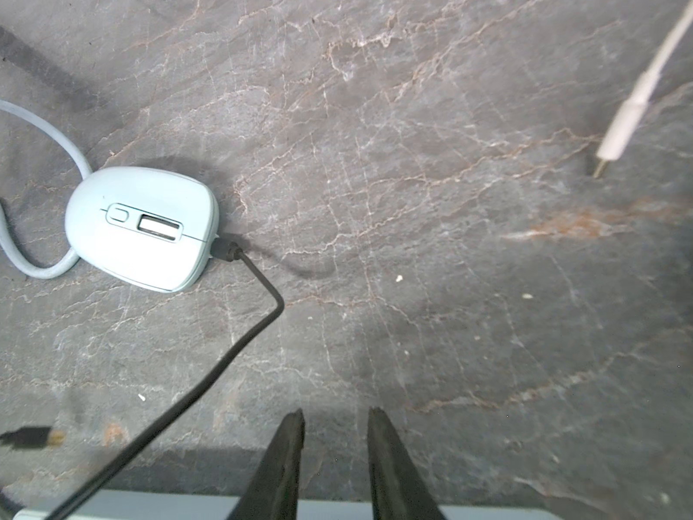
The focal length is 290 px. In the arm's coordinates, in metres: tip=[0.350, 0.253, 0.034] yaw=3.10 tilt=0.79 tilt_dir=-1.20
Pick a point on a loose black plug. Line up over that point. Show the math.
Loose black plug: at (29, 437)
Spot straight below the gripper: (360, 407)
Error right in the picture ≈ -0.215 m
Error up in the picture ≈ -0.033 m
Picture right, in the arm's axes = (cos(yaw), sin(yaw)) = (cos(3.10), sin(3.10)) = (-0.999, 0.042)
Picture up, in the arm's axes = (-sin(yaw), cos(yaw)) = (-0.042, -0.999)
Move = error right · picture right + error up · picture up = -0.215 · (-0.999, 0.042) + (-0.033) · (-0.042, -0.999) = (0.216, 0.024) m
Target = tip + move = (0.350, 0.253) + (0.216, 0.024) = (0.566, 0.277) m
Distance to move = √(0.216² + 0.024²) = 0.217 m
Lined up to begin with (within 0.02 m)? 0.217 ≥ 0.02, so no
